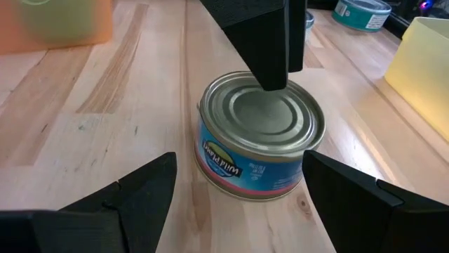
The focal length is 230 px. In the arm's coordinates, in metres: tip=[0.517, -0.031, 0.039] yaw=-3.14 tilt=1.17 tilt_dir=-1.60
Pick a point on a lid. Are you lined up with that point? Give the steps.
Lid: at (270, 112)
Spot straight below the gripper: (234, 209)
Offset right in the image ~ 0.018 m
Offset up in the image ~ 0.041 m
Image right, in the arm's axes = (cos(yaw), sin(yaw)) = (cos(-3.14), sin(-3.14)) = (-1.000, -0.002)
Image up, in the arm's axes = (-sin(yaw), cos(yaw)) = (0.002, -1.000)
Move = offset right * image right + offset up * image up = 0.018 * (-1.000, -0.002) + 0.041 * (0.002, -1.000) = (-0.018, -0.041) m
New position = tip + move = (0.517, -0.031) + (-0.018, -0.041) = (0.499, -0.072) m
Length of the move = sqrt((-0.018)**2 + (-0.041)**2) = 0.045 m
Lined up (within 0.02 m)? 0.045 >= 0.02, so no
